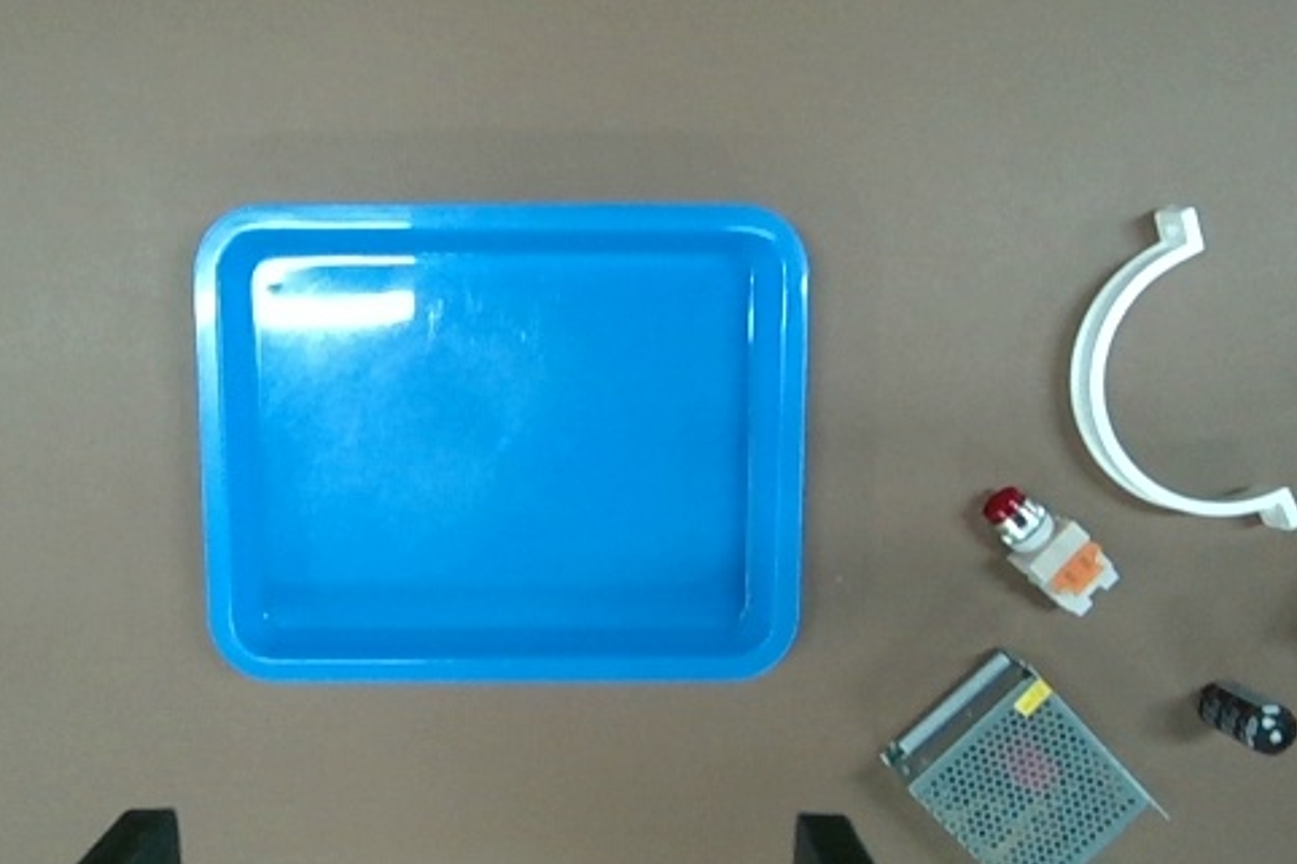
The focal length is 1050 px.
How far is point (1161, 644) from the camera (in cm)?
62.9
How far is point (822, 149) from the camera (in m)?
0.59
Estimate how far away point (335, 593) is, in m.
0.61
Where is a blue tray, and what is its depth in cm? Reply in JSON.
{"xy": [504, 432], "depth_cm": 60.5}
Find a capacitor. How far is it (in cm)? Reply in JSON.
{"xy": [1228, 706], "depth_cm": 60.7}
